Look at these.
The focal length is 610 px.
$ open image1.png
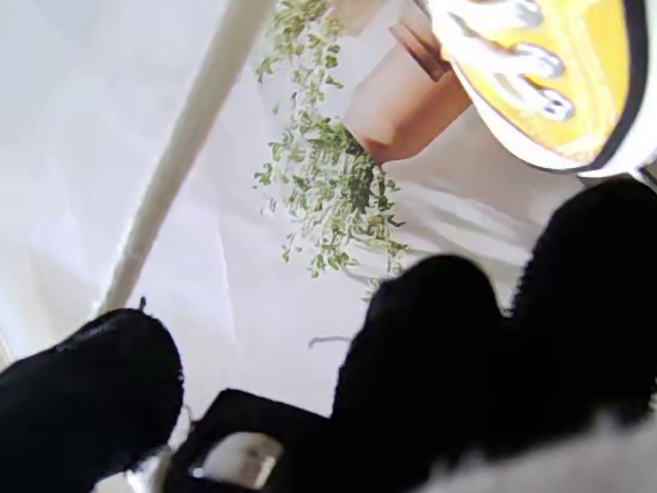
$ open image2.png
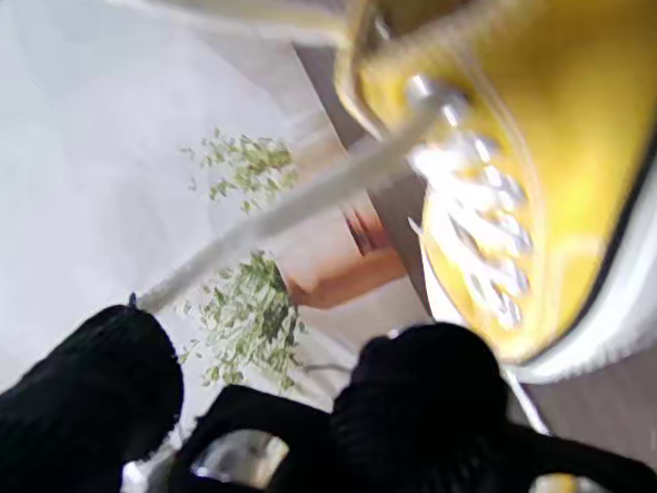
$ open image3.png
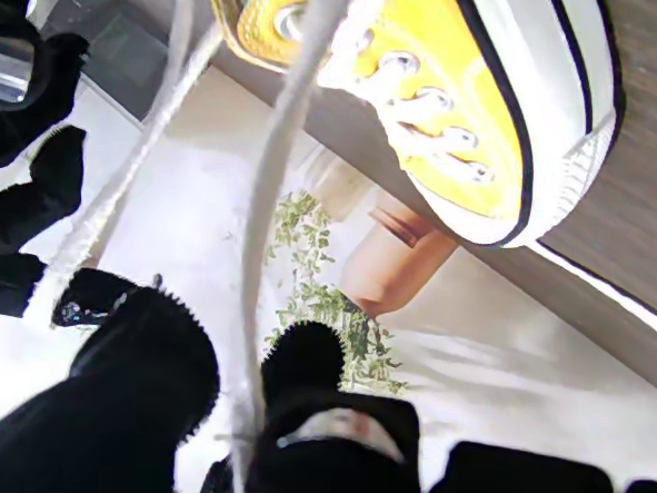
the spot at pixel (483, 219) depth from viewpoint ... 23.1 cm
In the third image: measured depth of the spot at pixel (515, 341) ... 49.3 cm
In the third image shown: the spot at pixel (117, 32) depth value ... 81.8 cm
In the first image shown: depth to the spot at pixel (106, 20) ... 63.3 cm
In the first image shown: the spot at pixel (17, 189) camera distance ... 64.2 cm
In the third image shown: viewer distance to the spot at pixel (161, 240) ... 70.1 cm
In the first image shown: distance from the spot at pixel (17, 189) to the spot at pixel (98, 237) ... 11.4 cm
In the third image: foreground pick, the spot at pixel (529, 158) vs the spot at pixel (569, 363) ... the spot at pixel (529, 158)
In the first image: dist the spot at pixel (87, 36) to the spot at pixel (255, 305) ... 32.9 cm
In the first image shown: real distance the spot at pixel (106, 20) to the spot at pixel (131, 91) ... 8.0 cm
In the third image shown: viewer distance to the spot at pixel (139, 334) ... 8.0 cm
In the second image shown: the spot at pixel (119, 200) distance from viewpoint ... 59.0 cm
